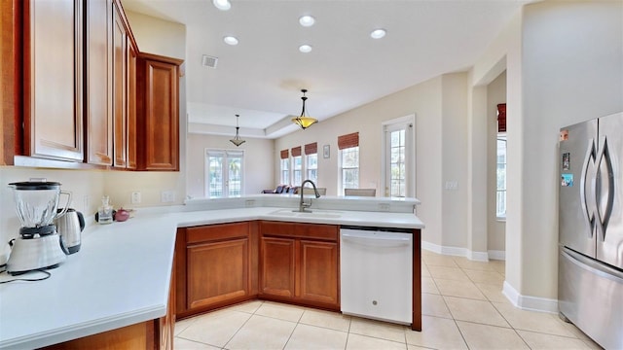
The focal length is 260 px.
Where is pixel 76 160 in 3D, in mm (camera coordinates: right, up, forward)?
(-872, 52, 951)

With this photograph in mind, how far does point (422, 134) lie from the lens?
13.6 ft

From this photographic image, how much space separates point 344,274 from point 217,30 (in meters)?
2.67

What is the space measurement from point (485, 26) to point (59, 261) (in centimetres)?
374

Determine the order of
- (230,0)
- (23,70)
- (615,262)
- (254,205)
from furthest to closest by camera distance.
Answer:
1. (254,205)
2. (230,0)
3. (615,262)
4. (23,70)

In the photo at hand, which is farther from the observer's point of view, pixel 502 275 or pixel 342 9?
pixel 502 275

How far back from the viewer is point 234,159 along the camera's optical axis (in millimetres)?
8883

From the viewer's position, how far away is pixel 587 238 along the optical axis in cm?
187

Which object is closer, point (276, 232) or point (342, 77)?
point (276, 232)

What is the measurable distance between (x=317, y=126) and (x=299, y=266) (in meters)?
5.23

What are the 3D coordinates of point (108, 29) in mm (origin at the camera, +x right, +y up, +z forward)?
(-1061, 761, 1340)

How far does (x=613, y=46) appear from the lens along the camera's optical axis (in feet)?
7.06

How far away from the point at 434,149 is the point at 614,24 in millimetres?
2107

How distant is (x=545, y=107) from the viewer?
2.28m

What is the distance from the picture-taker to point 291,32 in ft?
8.78

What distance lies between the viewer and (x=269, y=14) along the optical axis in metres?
2.37

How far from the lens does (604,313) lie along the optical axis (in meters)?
1.70

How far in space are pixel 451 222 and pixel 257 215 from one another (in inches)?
118

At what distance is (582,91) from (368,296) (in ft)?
8.28

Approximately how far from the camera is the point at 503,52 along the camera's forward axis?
2.70 m

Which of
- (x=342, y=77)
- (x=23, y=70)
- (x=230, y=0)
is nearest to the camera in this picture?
(x=23, y=70)

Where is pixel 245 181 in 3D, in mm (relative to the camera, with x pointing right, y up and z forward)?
(-2330, -224, 9086)

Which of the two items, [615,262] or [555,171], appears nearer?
[615,262]
